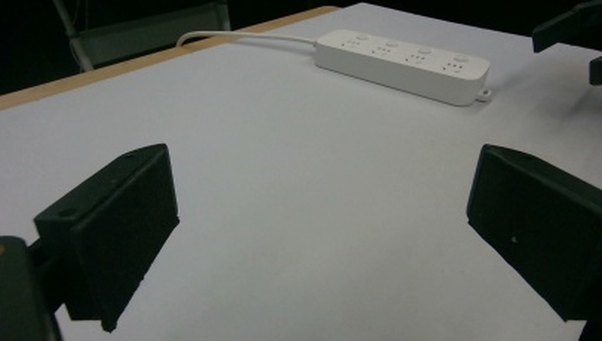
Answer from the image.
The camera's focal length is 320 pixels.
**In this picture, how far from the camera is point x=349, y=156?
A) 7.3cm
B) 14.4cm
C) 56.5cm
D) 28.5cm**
D

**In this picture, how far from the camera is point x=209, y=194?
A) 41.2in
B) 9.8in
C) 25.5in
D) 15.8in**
B

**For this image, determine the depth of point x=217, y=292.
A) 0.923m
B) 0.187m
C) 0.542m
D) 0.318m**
B

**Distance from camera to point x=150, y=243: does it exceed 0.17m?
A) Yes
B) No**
B

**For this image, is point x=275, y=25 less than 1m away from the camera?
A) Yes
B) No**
A

